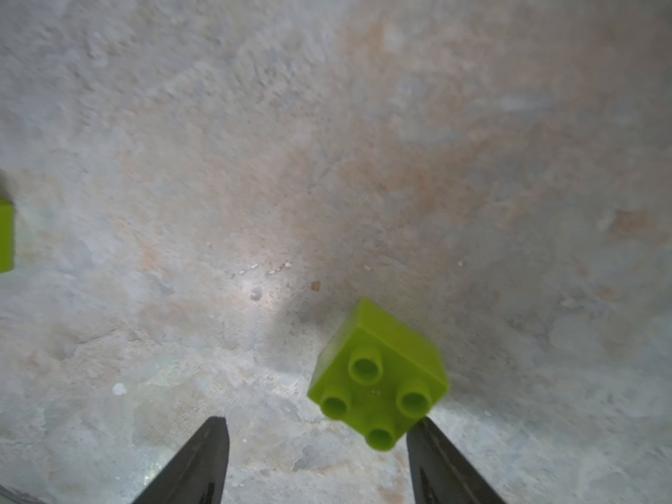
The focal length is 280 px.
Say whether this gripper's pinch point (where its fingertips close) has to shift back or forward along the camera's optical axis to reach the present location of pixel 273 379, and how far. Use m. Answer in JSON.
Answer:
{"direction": "forward", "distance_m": 0.024}

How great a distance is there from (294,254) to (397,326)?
4.1cm

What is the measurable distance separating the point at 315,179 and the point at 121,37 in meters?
0.074

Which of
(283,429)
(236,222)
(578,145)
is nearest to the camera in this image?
(578,145)

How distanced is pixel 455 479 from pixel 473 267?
5.3 cm

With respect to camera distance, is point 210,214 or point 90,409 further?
point 90,409

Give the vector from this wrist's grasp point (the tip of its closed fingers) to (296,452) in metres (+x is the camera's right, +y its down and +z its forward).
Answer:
(-0.012, 0.031, 0.033)

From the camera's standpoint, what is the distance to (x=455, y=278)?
0.092m

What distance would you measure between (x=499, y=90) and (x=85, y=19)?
0.412 ft

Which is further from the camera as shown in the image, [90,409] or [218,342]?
[90,409]

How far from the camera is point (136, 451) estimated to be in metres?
0.145

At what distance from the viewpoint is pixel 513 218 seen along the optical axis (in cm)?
8.5

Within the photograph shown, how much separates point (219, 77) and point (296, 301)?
72mm

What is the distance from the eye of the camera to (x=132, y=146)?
0.097 meters

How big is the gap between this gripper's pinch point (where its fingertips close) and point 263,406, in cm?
4.0

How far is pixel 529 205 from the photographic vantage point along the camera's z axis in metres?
0.084

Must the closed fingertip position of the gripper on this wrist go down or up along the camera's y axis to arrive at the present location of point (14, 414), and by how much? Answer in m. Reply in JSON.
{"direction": "down", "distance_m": 0.037}

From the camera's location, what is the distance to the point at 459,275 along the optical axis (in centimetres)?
9.2

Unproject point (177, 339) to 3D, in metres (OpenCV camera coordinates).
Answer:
(-0.071, 0.036, 0.119)

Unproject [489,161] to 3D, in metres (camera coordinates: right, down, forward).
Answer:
(0.042, -0.023, 0.082)

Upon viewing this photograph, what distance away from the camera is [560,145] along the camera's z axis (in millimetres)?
79

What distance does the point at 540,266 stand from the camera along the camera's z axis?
3.45 inches

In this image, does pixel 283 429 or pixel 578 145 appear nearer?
pixel 578 145

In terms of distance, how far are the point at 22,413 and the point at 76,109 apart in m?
0.179

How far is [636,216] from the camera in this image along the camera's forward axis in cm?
8.1

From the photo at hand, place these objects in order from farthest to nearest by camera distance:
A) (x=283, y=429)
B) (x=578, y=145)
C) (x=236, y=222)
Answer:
(x=283, y=429), (x=236, y=222), (x=578, y=145)

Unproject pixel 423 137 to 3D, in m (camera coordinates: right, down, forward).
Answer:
(0.024, -0.030, 0.083)
